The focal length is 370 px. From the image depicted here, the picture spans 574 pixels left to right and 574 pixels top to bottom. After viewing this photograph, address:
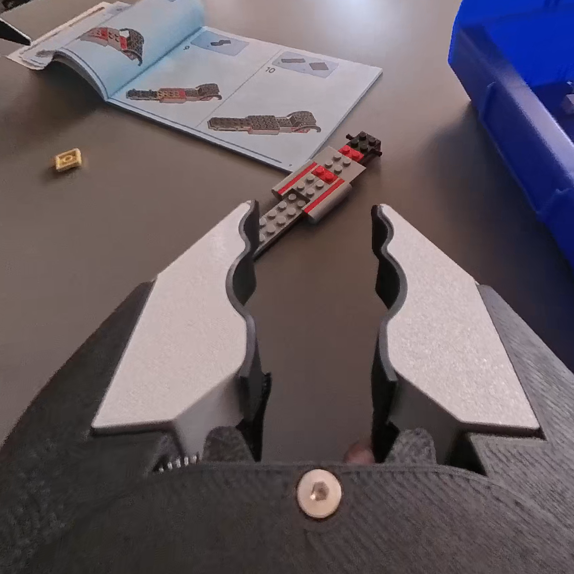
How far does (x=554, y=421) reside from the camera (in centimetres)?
6.4

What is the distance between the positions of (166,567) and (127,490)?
0.01 metres

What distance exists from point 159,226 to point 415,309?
191 mm

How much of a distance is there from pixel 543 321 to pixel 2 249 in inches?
12.34

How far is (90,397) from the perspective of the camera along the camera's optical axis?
7.3 centimetres

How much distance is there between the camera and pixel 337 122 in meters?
0.25

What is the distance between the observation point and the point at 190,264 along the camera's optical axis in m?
0.10

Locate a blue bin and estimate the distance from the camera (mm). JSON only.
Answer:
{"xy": [557, 161], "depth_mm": 140}

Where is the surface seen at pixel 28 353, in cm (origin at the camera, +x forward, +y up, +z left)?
(21.3, -3.1, 13.2)

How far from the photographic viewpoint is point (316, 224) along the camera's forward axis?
8.42 inches

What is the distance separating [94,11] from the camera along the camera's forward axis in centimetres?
40.2

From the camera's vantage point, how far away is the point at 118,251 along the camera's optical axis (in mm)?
233

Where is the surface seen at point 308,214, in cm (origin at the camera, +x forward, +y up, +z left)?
(20.6, 4.4, -1.4)

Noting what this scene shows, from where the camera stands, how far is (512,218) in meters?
0.19
